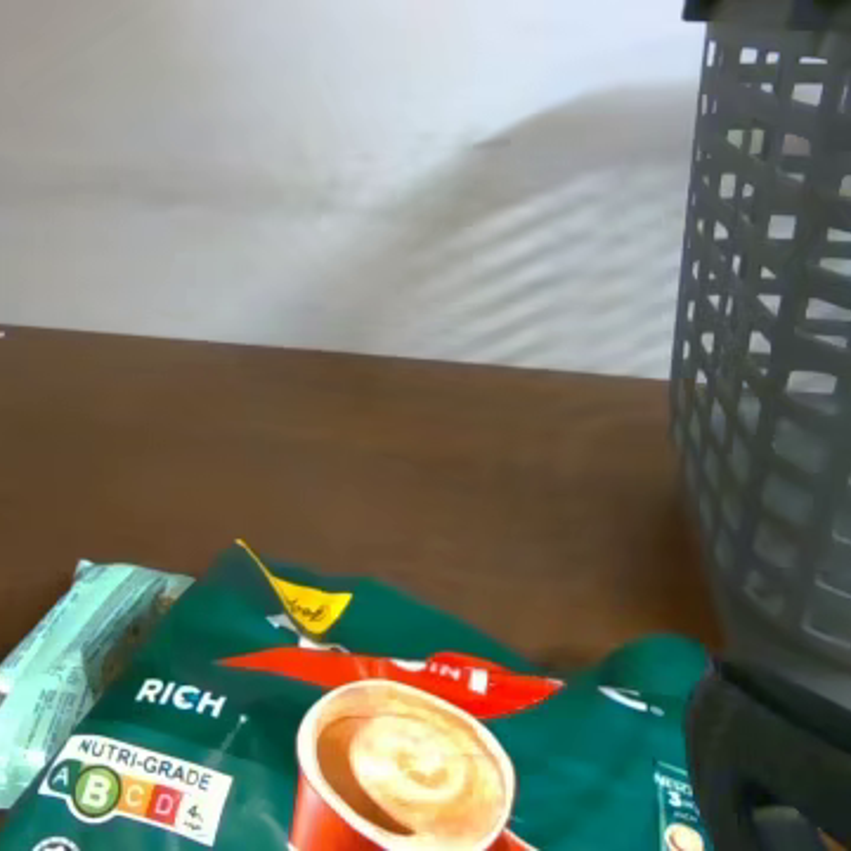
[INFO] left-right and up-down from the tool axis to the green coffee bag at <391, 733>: right 19 mm; down 93 mm
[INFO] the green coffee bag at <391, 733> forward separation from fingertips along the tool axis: 79 mm
